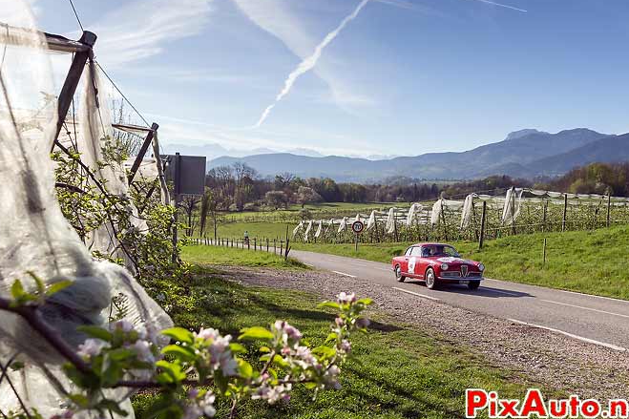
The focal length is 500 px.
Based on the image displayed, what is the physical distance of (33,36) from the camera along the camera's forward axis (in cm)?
211

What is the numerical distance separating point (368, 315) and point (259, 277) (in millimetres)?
6826

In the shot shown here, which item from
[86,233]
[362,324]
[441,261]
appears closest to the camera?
[362,324]

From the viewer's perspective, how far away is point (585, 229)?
21.4 meters

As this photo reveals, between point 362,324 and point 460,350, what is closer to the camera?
point 362,324

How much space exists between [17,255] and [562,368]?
234 inches

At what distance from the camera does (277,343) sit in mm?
1886

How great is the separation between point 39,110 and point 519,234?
24185 mm

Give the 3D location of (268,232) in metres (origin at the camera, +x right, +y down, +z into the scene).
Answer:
(-5.03, 2.52, 56.15)

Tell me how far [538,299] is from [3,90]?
11684mm

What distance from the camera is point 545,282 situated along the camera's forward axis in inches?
574

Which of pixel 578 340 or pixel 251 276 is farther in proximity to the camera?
pixel 251 276

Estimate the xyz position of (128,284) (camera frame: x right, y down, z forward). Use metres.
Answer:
(-0.71, 0.29, 1.97)

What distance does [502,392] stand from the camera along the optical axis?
16.0 feet

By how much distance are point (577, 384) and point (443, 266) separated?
7.92 metres

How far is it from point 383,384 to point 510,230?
21.5 m

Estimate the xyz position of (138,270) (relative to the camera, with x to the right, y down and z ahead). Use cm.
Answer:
(-150, 52, 438)

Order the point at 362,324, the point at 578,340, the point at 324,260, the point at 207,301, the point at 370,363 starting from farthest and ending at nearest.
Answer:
the point at 324,260, the point at 207,301, the point at 578,340, the point at 370,363, the point at 362,324

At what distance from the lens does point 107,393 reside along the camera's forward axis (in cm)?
174

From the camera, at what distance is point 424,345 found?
22.2 ft

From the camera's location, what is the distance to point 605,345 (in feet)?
23.0

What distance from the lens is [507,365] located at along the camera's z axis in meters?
5.92
